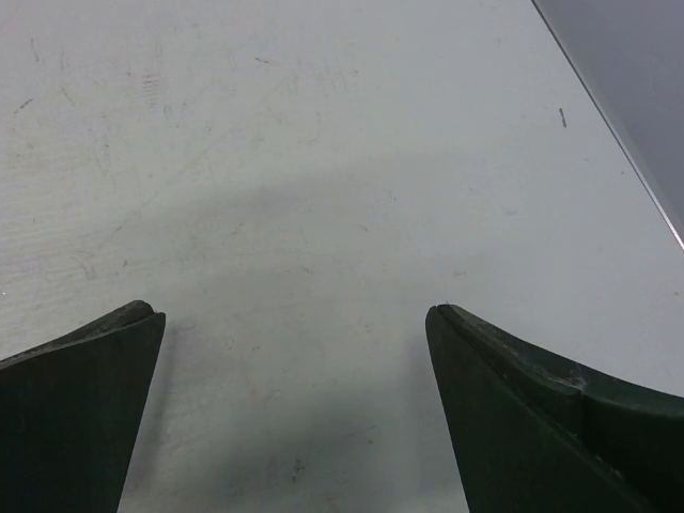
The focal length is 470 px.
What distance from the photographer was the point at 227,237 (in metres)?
0.18

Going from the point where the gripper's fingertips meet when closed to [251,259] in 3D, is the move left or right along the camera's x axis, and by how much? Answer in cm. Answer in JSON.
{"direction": "left", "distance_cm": 2.0}

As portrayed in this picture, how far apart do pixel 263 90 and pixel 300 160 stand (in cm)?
4.1

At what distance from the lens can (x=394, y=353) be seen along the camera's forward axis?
0.18 m

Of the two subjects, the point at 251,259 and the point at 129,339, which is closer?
the point at 129,339

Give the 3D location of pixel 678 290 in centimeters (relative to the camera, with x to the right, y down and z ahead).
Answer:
(16.2, 1.6, 23.7)

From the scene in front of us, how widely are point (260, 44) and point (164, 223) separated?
4.22 inches

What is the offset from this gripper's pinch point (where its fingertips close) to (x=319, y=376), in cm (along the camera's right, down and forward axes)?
(0.7, 2.7, 2.5)

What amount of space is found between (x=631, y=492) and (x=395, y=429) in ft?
0.38

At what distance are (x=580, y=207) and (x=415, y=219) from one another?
0.09m

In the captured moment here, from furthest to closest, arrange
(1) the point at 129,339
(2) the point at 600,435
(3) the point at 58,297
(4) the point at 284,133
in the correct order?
(4) the point at 284,133 > (3) the point at 58,297 > (1) the point at 129,339 > (2) the point at 600,435

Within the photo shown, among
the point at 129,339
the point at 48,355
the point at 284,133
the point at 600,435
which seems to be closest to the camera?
the point at 600,435

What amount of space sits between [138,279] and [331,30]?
0.16 m

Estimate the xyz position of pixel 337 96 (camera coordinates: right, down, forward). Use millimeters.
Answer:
(-3, -78, 226)

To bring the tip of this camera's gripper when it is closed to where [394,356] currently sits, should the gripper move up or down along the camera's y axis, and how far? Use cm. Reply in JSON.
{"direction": "down", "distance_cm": 2.1}

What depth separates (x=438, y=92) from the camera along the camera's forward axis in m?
0.24

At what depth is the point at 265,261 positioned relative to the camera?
0.606ft

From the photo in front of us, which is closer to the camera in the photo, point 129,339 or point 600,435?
point 600,435

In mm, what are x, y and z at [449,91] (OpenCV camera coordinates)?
(55, -86, 247)

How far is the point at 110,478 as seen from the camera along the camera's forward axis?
4.21 inches

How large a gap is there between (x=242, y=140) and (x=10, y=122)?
3.71 inches

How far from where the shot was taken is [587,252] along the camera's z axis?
0.23 m

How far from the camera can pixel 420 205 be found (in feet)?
0.71

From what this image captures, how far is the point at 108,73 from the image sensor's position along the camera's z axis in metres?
0.20

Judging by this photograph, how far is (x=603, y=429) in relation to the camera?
6.8 cm

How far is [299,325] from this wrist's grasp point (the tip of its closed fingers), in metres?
0.03

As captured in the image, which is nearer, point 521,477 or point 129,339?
point 521,477
